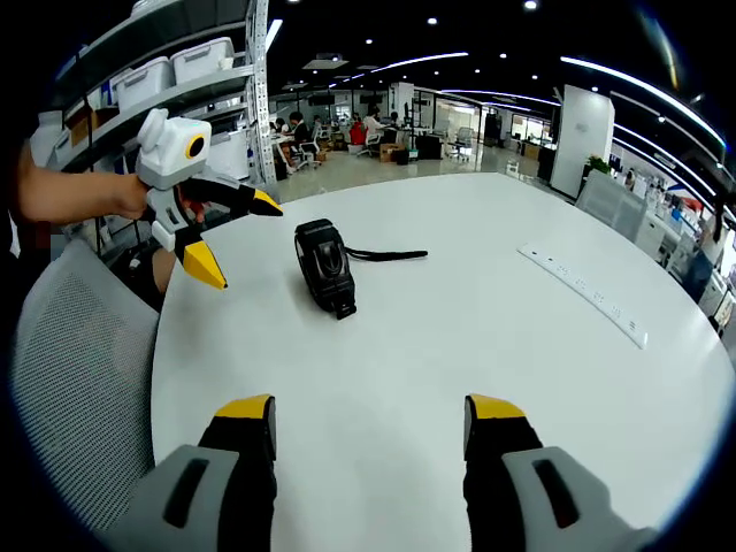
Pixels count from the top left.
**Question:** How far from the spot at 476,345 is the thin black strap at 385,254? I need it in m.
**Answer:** 0.18

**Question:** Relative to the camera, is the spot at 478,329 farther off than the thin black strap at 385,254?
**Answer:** no

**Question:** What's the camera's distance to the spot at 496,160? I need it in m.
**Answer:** 4.49

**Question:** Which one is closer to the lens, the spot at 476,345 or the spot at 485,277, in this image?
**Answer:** spot at 476,345

